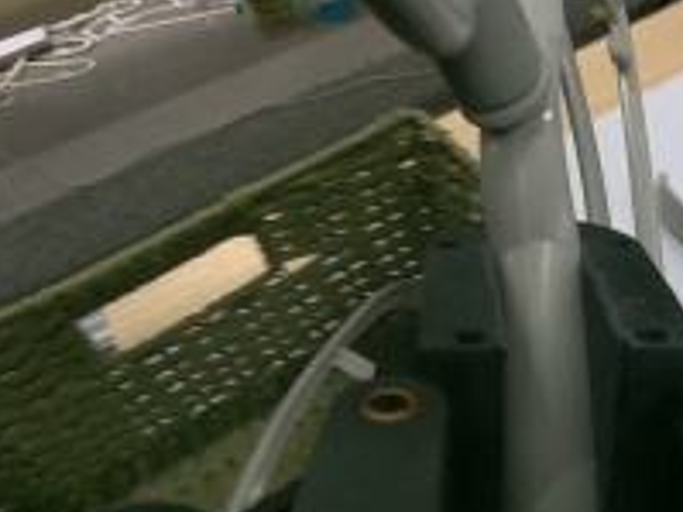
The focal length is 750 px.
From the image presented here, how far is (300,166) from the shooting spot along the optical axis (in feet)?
1.096

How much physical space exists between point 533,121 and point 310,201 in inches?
9.66

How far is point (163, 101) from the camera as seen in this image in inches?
72.37

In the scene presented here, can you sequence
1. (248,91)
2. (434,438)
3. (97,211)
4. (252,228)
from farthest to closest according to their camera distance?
(248,91)
(97,211)
(252,228)
(434,438)

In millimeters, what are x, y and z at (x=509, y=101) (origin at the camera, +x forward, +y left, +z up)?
(97, -23, 21)

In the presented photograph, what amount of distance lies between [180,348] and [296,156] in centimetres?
125.4

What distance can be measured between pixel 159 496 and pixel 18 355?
0.098 m

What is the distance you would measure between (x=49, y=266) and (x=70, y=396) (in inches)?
49.33

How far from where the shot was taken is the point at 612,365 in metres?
0.077

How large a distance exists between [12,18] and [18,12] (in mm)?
18

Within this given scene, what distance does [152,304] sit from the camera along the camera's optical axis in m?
0.448

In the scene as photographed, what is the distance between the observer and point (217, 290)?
1.466 feet

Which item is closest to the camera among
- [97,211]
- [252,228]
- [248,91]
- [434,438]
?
[434,438]

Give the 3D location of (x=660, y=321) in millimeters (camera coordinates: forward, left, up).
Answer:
(78, -35, -7)

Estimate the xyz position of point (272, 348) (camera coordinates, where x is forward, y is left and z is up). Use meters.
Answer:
(0.390, 0.033, -0.047)

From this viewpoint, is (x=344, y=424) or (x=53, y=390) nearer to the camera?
(x=344, y=424)

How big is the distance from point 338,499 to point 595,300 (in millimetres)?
41

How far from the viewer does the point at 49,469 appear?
36.9cm

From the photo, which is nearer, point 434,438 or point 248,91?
point 434,438

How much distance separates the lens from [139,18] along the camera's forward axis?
2152mm

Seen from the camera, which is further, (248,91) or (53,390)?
(248,91)

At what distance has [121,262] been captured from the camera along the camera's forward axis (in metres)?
0.320

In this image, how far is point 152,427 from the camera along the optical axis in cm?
38.5
